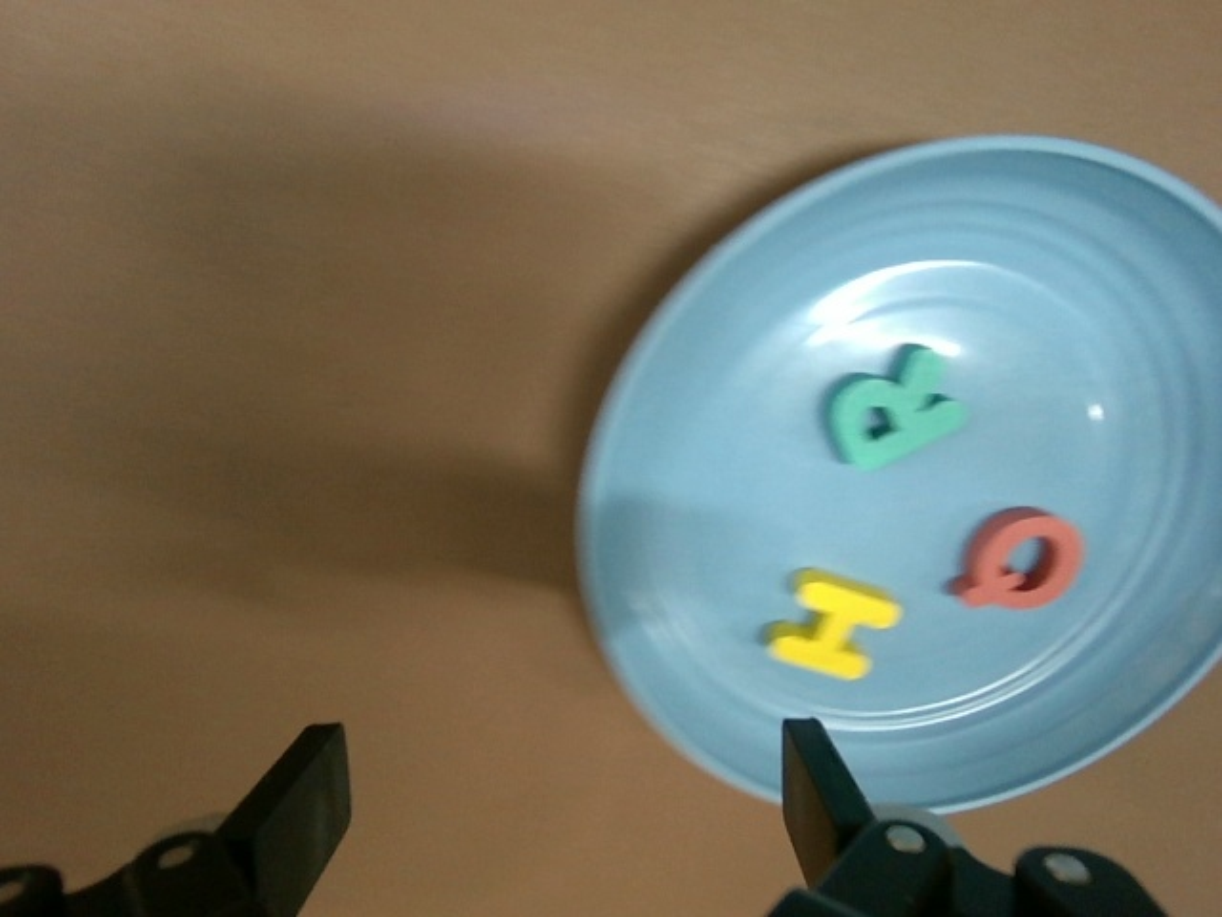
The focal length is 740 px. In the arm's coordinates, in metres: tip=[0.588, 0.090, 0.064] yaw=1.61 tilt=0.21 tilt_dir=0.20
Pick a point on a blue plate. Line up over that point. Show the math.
Blue plate: pixel (669, 554)
Spot straight below the gripper: (570, 587)
Error right in the picture ≈ 0.030 m
Error up in the picture ≈ 0.014 m
Picture right, in the arm's axes = (cos(yaw), sin(yaw)) = (cos(1.61), sin(1.61)) = (-0.039, 0.999)
Picture up, in the arm's axes = (-sin(yaw), cos(yaw)) = (-0.999, -0.039)
Move = error right * picture right + error up * picture up = 0.030 * (-0.039, 0.999) + 0.014 * (-0.999, -0.039) = (-0.015, 0.029) m
Goal = tip + move = (0.588, 0.090) + (-0.015, 0.029) = (0.573, 0.119) m
Length of the move = sqrt((-0.015)^2 + 0.029^2) = 0.033 m
Already lined up (within 0.02 m)? 0.033 >= 0.02, so no
